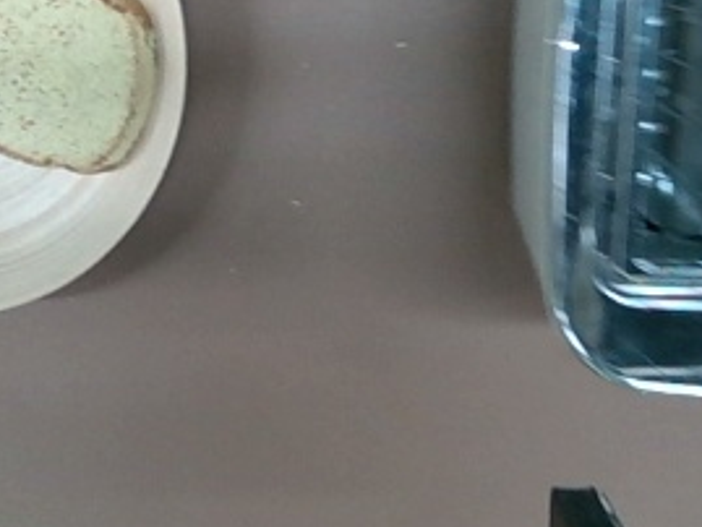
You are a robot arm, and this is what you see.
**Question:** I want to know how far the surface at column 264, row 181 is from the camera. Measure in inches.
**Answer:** 23.1 inches

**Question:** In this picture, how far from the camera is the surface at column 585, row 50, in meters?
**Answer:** 0.375 meters

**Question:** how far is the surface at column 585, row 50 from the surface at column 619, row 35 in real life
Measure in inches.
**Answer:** 0.5 inches

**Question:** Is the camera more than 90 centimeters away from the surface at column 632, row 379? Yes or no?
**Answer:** No

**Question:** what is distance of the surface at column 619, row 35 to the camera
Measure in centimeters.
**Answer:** 37.1 centimeters

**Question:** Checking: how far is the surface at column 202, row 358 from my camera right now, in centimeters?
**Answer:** 62.4 centimeters

